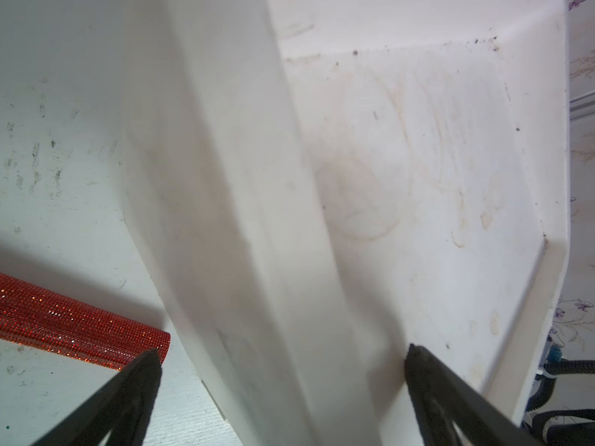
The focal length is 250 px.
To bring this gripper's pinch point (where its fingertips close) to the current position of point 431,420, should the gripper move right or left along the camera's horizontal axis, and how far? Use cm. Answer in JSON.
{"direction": "right", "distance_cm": 4.9}

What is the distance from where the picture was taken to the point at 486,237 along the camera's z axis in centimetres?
14.7

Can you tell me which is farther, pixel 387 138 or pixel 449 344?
pixel 449 344

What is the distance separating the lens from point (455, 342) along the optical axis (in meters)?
0.131

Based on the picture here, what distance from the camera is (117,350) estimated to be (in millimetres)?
221

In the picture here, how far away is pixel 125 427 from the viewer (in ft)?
0.255

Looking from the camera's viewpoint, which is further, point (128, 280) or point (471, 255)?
point (128, 280)

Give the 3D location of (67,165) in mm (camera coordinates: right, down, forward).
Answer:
(-218, -51, 225)

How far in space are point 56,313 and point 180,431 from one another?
0.168 metres

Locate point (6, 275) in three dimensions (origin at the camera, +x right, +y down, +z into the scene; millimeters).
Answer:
(-234, 40, 188)

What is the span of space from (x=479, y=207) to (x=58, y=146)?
339 mm

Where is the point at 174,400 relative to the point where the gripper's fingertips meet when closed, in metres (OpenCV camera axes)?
(-0.125, 0.126, 0.163)

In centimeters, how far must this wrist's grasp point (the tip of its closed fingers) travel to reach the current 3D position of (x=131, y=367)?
5.2

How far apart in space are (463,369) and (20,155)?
1.183ft

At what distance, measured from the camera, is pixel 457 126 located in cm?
13.4

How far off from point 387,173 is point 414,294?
52 mm

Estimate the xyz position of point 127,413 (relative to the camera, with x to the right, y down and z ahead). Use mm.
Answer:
(-53, 56, 76)

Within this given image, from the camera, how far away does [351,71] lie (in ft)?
0.300

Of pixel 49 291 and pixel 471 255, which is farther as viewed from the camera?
pixel 49 291

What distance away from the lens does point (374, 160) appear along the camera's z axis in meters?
0.097

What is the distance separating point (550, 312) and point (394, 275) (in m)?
0.144

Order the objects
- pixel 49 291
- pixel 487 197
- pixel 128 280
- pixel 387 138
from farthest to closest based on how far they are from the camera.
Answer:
pixel 128 280 → pixel 49 291 → pixel 487 197 → pixel 387 138

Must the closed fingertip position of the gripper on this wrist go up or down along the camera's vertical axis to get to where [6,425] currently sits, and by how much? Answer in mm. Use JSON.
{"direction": "down", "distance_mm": 103}

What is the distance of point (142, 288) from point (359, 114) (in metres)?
0.262

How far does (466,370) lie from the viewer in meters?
0.136

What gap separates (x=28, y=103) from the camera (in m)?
0.212

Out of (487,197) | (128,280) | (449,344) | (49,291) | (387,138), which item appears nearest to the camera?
(387,138)
